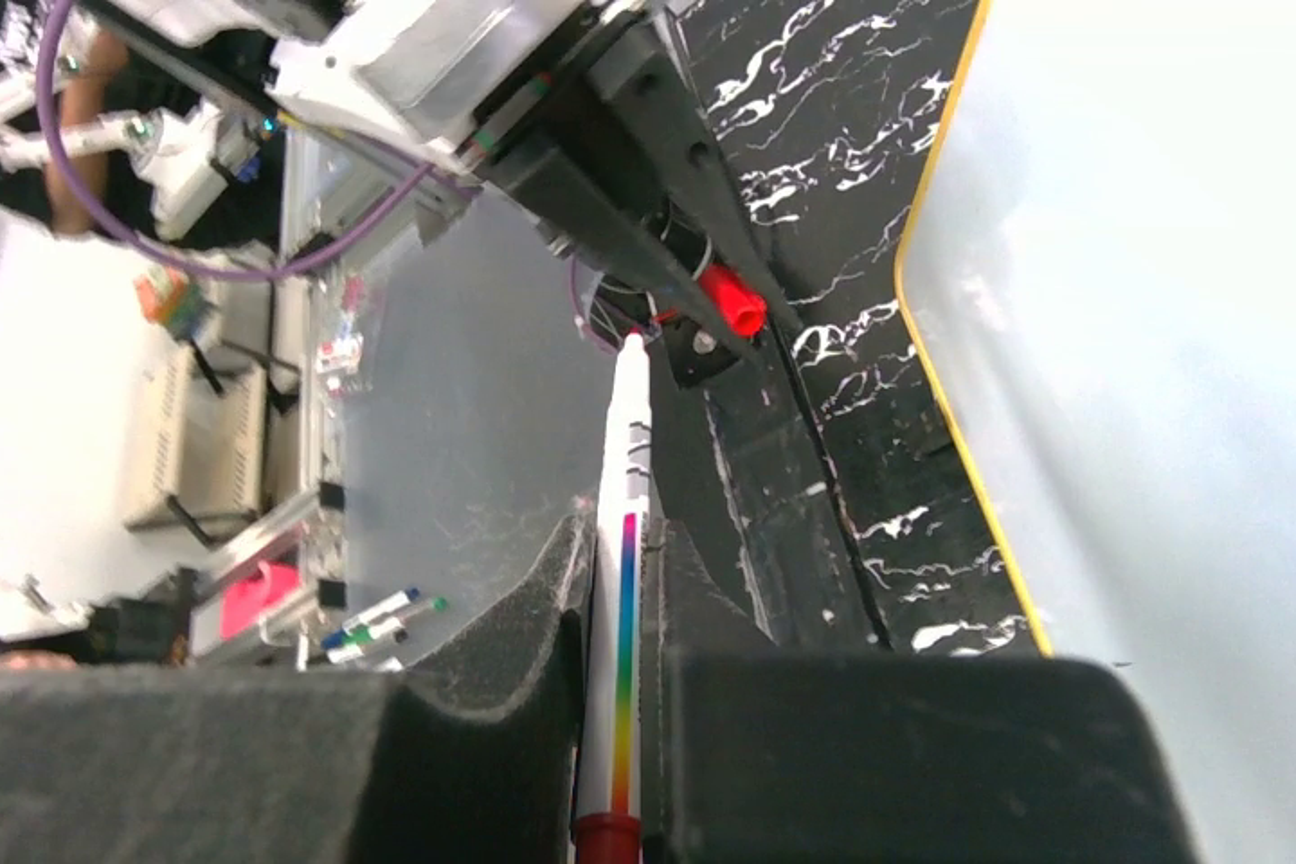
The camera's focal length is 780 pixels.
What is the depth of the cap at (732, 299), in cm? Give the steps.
Physical span ≈ 2.9 cm
Edge pixels: (704, 271), (761, 328)
Span in the image = √((761 − 704)² + (328 − 271)²) = 81 px
Distance = focal length × physical span ÷ span in the image = 780 × 2.9 ÷ 81 = 27.9 cm
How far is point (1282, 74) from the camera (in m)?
0.19
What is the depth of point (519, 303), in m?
0.72
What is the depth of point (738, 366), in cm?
54.5
